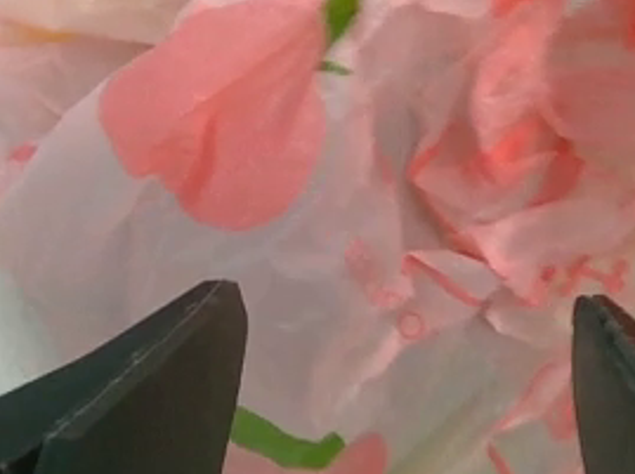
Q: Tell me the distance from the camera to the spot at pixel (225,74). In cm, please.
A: 20.1 cm.
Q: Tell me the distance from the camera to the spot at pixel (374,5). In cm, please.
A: 19.7 cm.
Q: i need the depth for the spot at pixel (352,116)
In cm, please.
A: 20.7 cm.
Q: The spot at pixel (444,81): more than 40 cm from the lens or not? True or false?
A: False.
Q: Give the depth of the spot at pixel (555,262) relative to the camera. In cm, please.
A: 23.1 cm.
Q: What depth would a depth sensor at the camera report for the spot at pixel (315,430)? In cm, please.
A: 24.5 cm.
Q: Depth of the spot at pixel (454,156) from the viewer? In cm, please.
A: 22.8 cm.
